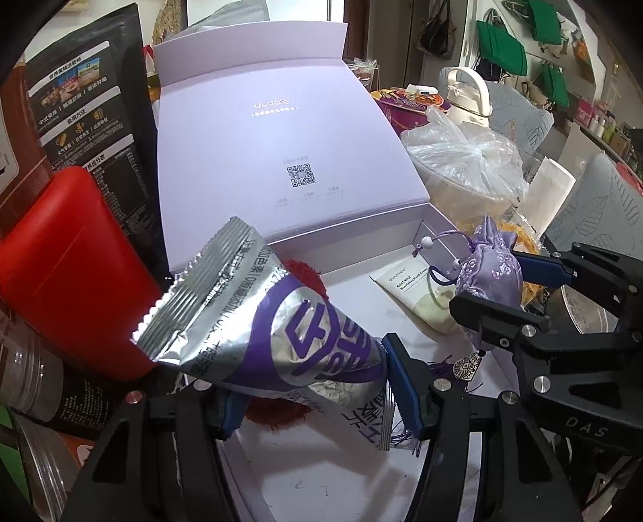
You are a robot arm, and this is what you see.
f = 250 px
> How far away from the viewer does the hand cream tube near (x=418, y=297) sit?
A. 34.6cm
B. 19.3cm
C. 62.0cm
B
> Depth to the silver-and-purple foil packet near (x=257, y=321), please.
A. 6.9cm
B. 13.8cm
A
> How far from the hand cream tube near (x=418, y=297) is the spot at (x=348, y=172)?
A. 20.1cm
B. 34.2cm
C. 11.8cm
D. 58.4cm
C
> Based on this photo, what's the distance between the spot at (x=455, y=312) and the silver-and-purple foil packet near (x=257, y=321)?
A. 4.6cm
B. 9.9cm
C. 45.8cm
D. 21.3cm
B
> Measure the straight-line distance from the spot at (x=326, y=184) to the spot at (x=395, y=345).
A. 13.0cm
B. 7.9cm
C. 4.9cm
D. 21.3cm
A
